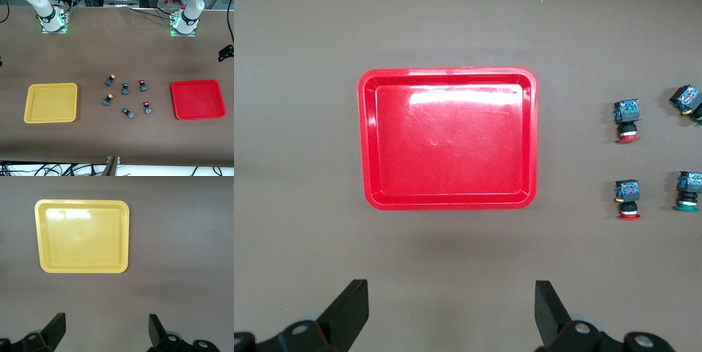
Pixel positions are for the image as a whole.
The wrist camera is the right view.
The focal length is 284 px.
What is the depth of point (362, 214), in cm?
59.6
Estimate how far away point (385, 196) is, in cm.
58.0
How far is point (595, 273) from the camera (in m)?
0.613
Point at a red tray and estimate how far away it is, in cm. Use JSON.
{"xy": [448, 138], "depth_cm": 56.6}
